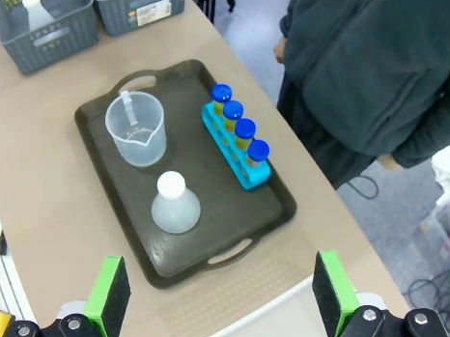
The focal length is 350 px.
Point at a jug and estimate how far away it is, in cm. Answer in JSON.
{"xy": [134, 116], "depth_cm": 61.7}
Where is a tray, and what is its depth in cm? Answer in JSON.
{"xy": [238, 215], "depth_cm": 61.4}
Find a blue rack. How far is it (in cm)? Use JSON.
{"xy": [250, 177], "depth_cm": 58.6}
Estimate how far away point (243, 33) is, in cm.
204.4
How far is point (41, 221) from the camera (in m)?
0.589
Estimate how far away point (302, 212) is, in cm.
62.5
